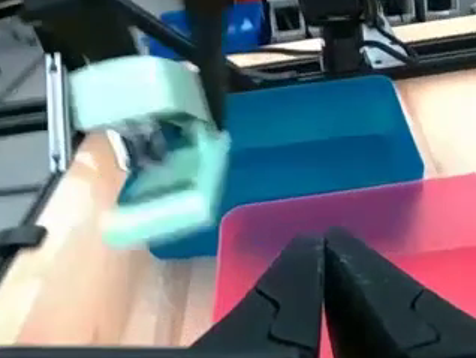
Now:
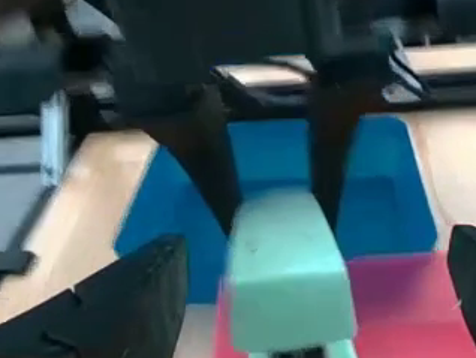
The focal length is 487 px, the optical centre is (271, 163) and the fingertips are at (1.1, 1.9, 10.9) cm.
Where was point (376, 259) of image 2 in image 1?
[365, 191]
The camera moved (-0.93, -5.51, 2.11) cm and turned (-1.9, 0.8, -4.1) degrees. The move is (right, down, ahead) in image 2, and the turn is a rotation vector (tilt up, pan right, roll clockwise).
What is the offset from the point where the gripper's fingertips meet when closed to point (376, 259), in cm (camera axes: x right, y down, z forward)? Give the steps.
Match in image 1: (365, 191)
Lens distortion: small
Corrected for the turn = (365, 191) rotated by (1.9, -0.8, 4.1) degrees = (356, 181)
Shift in y = 181 - 259 = -78 px
Pixels from centre = 181 - 163 = 18 px
Depth = (focal length * move down - pixels from centre * move ahead) / shift = (487 * (-5.51) - 18 * 2.11) / (-78) = (-2683.37 - 37.98) / (-78) = -2721.35 / (-78) = 34.9 cm
Right of the camera = (x - centre x) * depth / focal length = (376 - 271) * 34.9 / 487 = 7.5 cm
Down from the camera = (y - centre y) * depth / focal length = (259 - 163) * 34.9 / 487 = 6.9 cm
Offset = (right, down, depth) - fingertips = (7.5, 6.9, 34.9) - (1.1, 1.9, 10.9) = (6.4, 5.0, 24.0) cm
Would closing now pinch that exact spot? no
